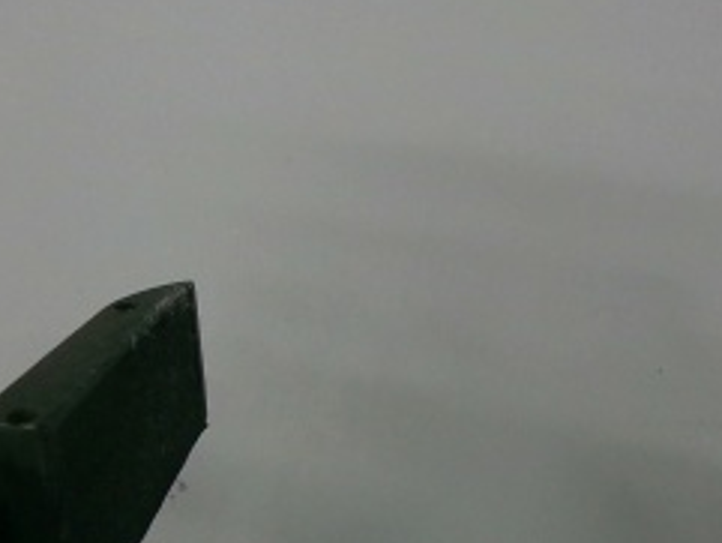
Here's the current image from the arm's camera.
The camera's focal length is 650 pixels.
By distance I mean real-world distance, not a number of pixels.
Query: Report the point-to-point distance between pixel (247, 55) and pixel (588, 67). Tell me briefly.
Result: The distance from pixel (247, 55) to pixel (588, 67) is 9.7 cm.
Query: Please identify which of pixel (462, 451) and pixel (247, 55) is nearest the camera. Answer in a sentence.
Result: Comparing pixel (462, 451) with pixel (247, 55), the nearer to the camera is pixel (462, 451).
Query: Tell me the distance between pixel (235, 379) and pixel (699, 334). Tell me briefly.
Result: distance from pixel (235, 379) to pixel (699, 334) is roughly 9.7 cm
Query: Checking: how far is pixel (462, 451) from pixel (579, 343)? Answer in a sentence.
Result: The real-world distance between pixel (462, 451) and pixel (579, 343) is approximately 3.4 cm.
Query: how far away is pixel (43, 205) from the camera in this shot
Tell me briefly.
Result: Pixel (43, 205) appears at a camera distance of 16.4 cm.
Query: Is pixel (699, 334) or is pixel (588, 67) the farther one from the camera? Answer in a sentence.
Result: Seen from the camera, of pixel (699, 334) and pixel (588, 67) the further one is pixel (588, 67).
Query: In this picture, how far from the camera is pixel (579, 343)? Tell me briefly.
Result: Pixel (579, 343) appears at a camera distance of 13.2 cm.
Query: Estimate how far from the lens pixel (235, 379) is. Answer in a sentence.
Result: Relative to the camera, pixel (235, 379) sits at a depth of 13.4 cm.
